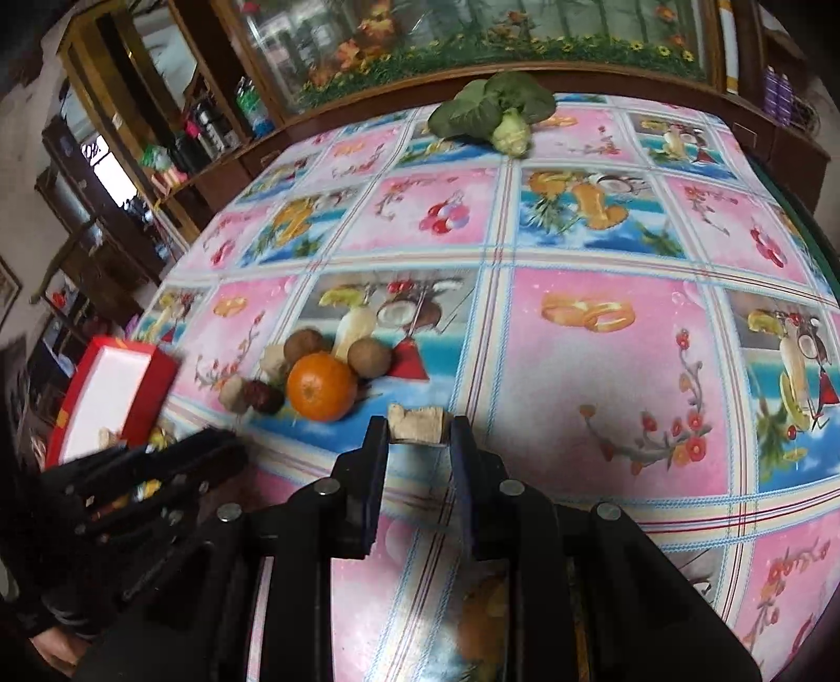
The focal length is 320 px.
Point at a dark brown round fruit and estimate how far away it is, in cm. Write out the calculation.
Pixel: (368, 356)
Endpoints: (351, 346), (387, 370)
Span in the image = sqrt((387 - 351)^2 + (370 - 346)^2) = 43 px
Physical span ≈ 2.2 cm
Depth = focal length * physical span / span in the image = 320 * 2.2 / 43 = 16.4 cm
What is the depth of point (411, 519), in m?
0.122
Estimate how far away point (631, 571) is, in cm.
4.3
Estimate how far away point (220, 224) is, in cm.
38.8
